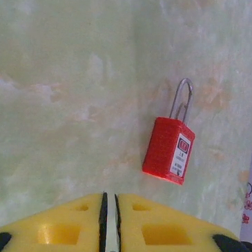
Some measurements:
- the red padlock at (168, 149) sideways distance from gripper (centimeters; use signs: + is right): 4.2
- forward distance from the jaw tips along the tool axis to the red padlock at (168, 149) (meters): 0.092
